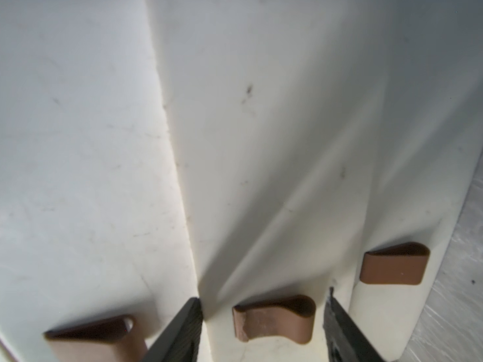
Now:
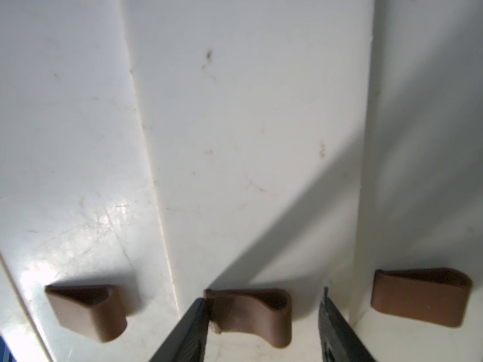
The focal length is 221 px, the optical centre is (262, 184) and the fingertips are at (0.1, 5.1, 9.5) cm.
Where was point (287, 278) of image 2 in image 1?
[305, 279]
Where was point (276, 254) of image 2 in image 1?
[299, 263]
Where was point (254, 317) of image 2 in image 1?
[280, 323]
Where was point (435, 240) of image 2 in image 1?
[406, 224]
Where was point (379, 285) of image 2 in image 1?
[367, 263]
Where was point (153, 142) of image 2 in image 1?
[187, 179]
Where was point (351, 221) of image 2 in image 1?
[360, 226]
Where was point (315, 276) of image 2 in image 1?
[326, 274]
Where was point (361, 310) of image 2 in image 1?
[353, 285]
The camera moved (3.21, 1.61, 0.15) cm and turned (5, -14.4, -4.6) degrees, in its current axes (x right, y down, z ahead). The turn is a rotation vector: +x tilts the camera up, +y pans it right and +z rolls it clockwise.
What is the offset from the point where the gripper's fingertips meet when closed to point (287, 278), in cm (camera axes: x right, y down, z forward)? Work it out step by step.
Match in image 1: (305, 279)
Lens distortion: small
Corrected for the turn = (305, 279) rotated by (-5, 14.4, 4.6) degrees = (361, 318)
Parallax in x = 361 - 287 = 74 px
Pixels from centre = 361 - 262 = 99 px
Depth = (focal length * move right - pixels from centre * move ahead) / parallax = (221 * 3.21 - 99 * 0.15) / 74 = (709.41 - 14.85) / 74 = 694.56 / 74 = 9.4 cm
Right of the camera ≈ 1.1 cm
Down from the camera ≈ 3.7 cm
From the fingertips = (right, down, depth) - fingertips = (1.1, 3.7, 9.4) - (0.1, 5.1, 9.5) = (1.0, -1.4, -0.1) cm
Between the fingers? maybe
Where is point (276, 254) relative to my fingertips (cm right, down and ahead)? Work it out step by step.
Match in image 1: (299, 263)
Lens distortion: small
Corrected for the turn = (299, 263) rotated by (-5, 14.4, 4.6) degrees = (354, 298)
Parallax in x = 354 - 276 = 78 px
Pixels from centre = 354 - 262 = 92 px
Depth = (focal length * move right - pixels from centre * move ahead) / parallax = (221 * 3.21 - 92 * 0.15) / 78 = (709.41 - 13.8) / 78 = 695.61 / 78 = 8.9 cm
Right of the camera ≈ 0.6 cm
Down from the camera ≈ 2.6 cm
From the fingertips = (right, down, depth) - fingertips = (0.6, 2.6, 8.9) - (0.1, 5.1, 9.5) = (0.5, -2.5, -0.6) cm
Between the fingers? no
